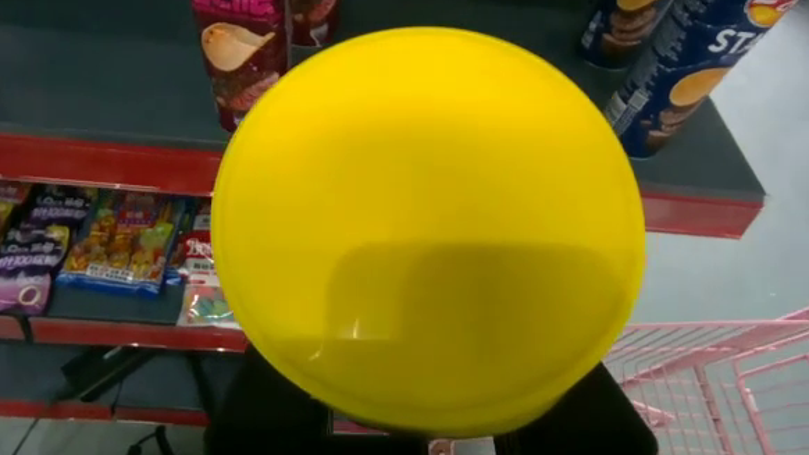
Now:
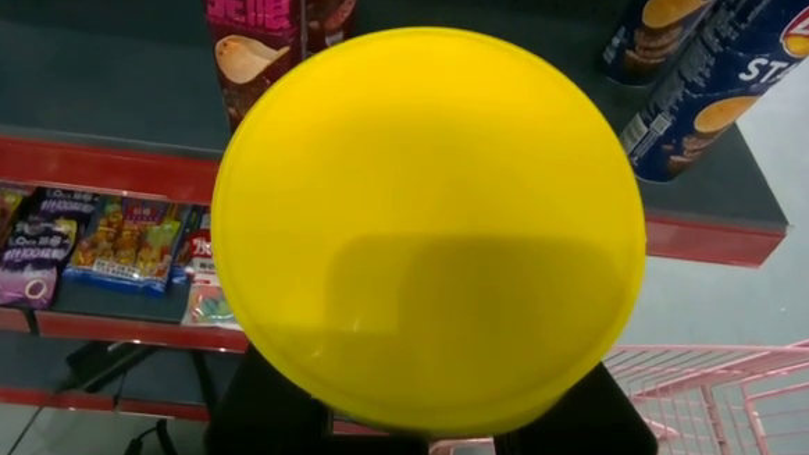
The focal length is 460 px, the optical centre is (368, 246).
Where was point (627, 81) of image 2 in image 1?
[607, 65]
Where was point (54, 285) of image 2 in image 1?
[48, 291]
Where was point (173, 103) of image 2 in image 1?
[161, 97]
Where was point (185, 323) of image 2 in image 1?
[181, 324]
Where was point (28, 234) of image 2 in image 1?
[20, 242]
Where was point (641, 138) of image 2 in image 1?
[620, 115]
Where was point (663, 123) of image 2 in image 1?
[640, 99]
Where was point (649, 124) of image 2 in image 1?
[627, 101]
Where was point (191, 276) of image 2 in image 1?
[185, 277]
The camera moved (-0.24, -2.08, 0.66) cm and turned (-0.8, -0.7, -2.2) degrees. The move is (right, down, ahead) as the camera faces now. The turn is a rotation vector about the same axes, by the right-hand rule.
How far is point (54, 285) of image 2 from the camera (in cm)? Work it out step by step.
Same point in image 1: (48, 291)
Lens distortion: small
Without the rotation = (48, 291) rotated by (0.8, 0.7, 2.2) degrees = (55, 272)
Shift in y = 272 − 285 = -13 px
Pixels from centre = 272 − 246 = 26 px
Depth = (focal length × move down − pixels from centre × move ahead) / shift = (460 × (-2.08) − 26 × 0.66) / (-13) = (-956.8 − 17.16) / (-13) = -973.96 / (-13) = 74.9 cm
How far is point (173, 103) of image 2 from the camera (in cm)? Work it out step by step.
Same point in image 1: (161, 97)
Lens distortion: small
Without the rotation = (161, 97) rotated by (0.8, 0.7, 2.2) degrees = (173, 83)
Shift in y = 83 − 103 = -20 px
Pixels from centre = 83 − 246 = -163 px
Depth = (focal length × move down − pixels from centre × move ahead) / shift = (460 × (-2.08) − (-163) × 0.66) / (-20) = (-956.8 − (-107.58)) / (-20) = -849.22 / (-20) = 42.5 cm
